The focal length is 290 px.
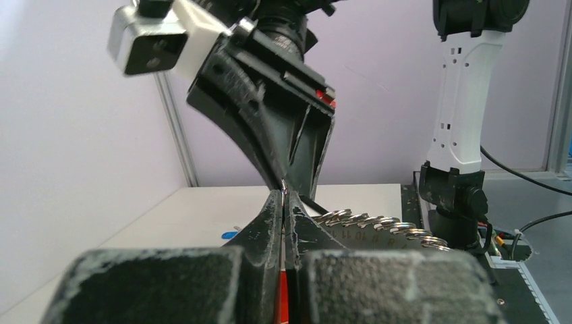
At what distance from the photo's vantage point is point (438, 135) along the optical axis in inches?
17.11

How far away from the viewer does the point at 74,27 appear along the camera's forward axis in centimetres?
67.0

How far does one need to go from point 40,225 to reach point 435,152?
77.2 centimetres

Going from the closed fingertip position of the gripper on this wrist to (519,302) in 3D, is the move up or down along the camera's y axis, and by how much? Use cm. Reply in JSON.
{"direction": "down", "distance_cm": 16.1}

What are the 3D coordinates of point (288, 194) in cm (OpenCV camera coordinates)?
(0.0, 1.4, 13.8)

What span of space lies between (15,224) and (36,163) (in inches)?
4.92

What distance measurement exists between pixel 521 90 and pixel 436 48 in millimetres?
204

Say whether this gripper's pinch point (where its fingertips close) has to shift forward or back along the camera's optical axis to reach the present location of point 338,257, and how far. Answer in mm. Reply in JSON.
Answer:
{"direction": "back", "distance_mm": 116}

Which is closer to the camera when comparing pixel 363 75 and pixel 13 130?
pixel 13 130

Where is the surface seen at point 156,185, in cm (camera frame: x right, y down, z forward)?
(-40.8, 6.5, 89.4)

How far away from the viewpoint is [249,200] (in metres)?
0.810

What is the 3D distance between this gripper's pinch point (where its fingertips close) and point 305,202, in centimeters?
3.9

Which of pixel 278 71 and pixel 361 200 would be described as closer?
pixel 278 71

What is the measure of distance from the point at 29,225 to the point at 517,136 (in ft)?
3.555

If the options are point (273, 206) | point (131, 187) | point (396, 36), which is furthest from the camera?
point (131, 187)

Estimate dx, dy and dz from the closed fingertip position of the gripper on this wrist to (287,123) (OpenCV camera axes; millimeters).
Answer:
(1, -46, 58)

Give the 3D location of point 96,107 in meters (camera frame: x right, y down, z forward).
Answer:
(-0.477, -0.141, 0.718)

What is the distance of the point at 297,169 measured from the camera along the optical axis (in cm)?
19.6

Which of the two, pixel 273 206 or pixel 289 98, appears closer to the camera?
pixel 273 206

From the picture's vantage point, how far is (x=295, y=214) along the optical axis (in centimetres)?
10.8

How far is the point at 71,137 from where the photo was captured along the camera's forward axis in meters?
0.660

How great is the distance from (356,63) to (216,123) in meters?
0.612

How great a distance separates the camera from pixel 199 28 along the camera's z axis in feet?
0.620

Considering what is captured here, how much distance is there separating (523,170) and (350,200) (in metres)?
0.419

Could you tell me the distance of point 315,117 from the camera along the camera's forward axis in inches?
8.56

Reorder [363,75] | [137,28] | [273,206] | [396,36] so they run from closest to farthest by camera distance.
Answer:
1. [273,206]
2. [137,28]
3. [396,36]
4. [363,75]

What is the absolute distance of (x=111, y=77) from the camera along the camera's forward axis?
759 mm
